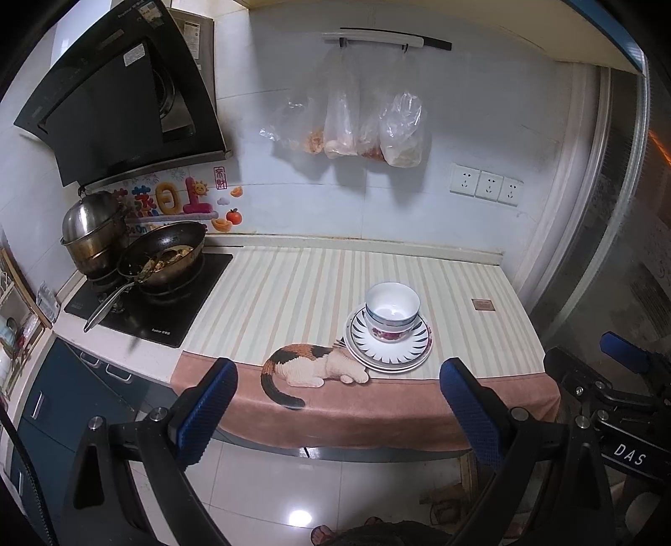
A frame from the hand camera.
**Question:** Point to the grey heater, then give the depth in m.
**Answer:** no grey heater visible

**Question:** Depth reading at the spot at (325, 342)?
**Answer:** 0.587 metres

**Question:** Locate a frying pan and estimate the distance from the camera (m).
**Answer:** (164, 256), 0.690 metres

